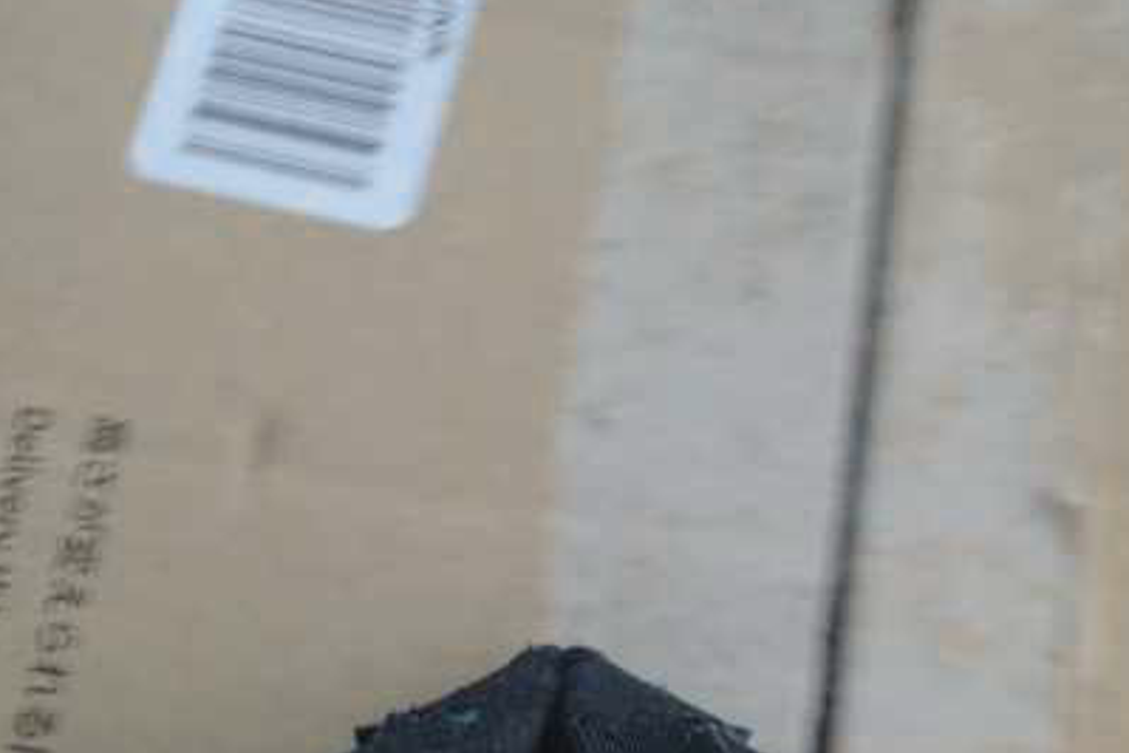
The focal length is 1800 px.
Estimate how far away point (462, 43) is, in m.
0.167
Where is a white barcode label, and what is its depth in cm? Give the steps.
Position in the image: (304, 86)
Edges: (171, 38), (449, 104)
Size in pixels = √((449 − 171)² + (104 − 38)²) = 286 px
Real size ≈ 2.6 cm
Depth = focal length × real size / size in pixels = 1800 × 2.6 / 286 = 16.4 cm
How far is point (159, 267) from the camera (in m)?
0.157
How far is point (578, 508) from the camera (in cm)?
16.9
